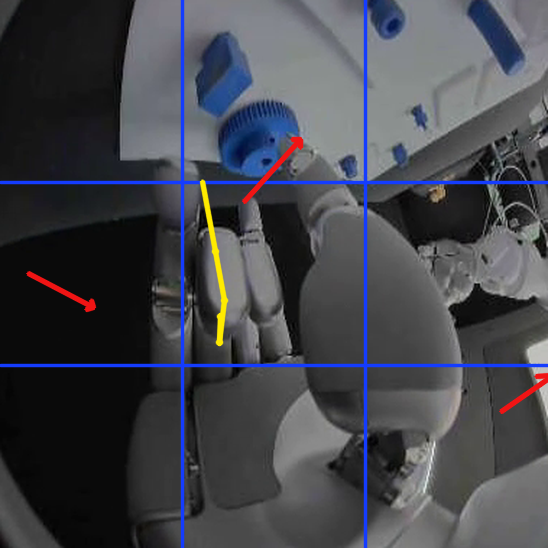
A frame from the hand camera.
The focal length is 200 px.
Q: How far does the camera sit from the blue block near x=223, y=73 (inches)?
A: 2
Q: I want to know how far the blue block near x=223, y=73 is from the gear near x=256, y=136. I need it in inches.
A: 2
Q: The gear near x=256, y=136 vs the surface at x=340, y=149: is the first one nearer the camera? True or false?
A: True
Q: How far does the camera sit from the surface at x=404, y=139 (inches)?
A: 8
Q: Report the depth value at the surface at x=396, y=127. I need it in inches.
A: 7
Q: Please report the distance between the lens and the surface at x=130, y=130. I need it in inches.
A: 3
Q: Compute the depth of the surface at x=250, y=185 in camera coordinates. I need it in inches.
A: 9
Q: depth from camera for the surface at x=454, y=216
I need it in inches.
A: 67
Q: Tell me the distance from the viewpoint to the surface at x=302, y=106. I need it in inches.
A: 4
